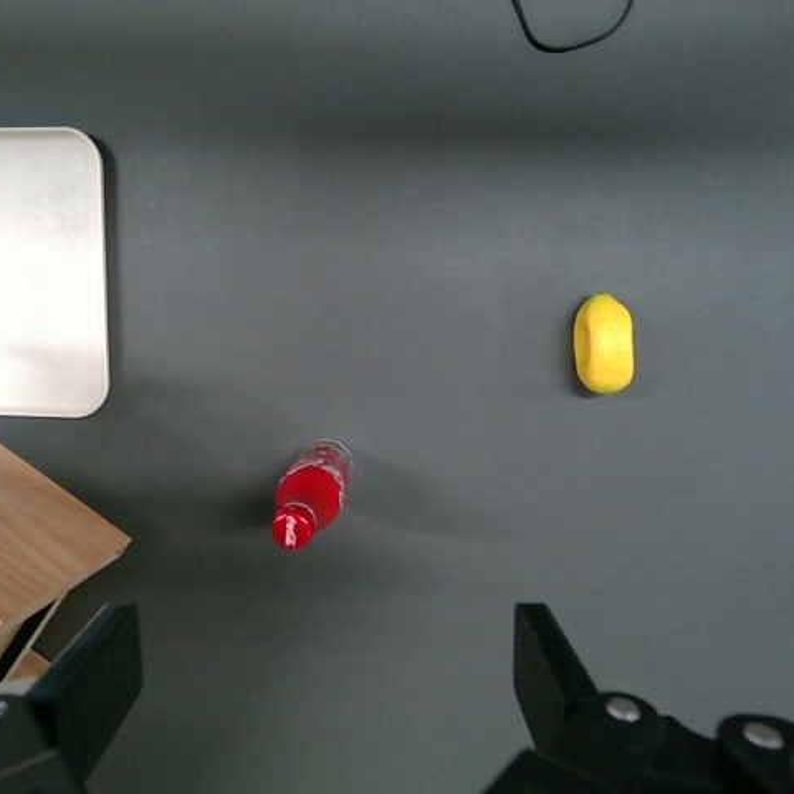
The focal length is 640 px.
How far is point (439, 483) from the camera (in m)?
0.604
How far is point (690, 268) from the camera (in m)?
0.564
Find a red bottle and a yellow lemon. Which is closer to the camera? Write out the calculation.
Red bottle: pixel (310, 495), depth ≈ 46.0 cm
Yellow lemon: pixel (604, 351), depth ≈ 53.0 cm
Depths: 46.0 < 53.0
Answer: red bottle
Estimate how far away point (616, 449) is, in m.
0.588
